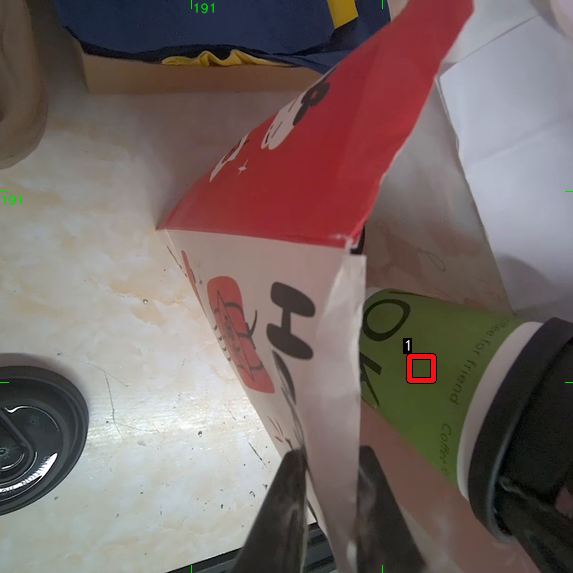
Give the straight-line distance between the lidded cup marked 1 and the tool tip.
2.8 in
